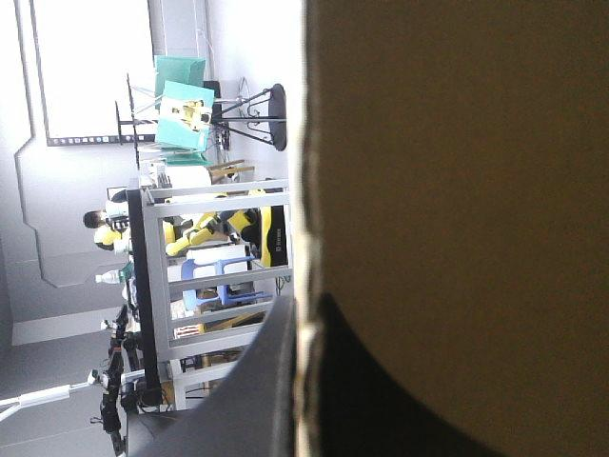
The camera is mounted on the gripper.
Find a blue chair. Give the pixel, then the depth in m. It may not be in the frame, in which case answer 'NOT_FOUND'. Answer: 223,294, 4.0 m
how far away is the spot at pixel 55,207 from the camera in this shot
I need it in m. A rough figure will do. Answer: 4.8 m
